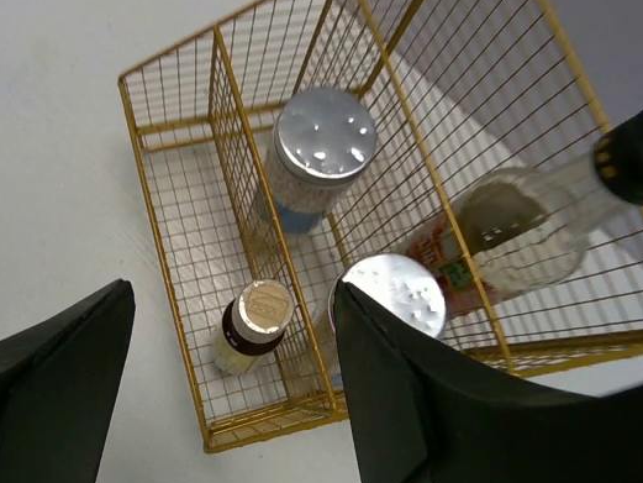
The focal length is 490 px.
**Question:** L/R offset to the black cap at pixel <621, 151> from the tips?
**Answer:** Right by 13.8 cm.

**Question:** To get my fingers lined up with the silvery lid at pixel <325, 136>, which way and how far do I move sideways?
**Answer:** Right by 4.5 cm.

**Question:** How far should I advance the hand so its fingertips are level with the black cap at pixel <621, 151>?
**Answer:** Approximately 5.2 cm.

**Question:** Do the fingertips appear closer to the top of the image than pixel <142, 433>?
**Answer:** Yes.

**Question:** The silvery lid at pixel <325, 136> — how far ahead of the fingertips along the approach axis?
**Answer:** Approximately 13.3 cm.

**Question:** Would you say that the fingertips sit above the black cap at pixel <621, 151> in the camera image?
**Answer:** No.

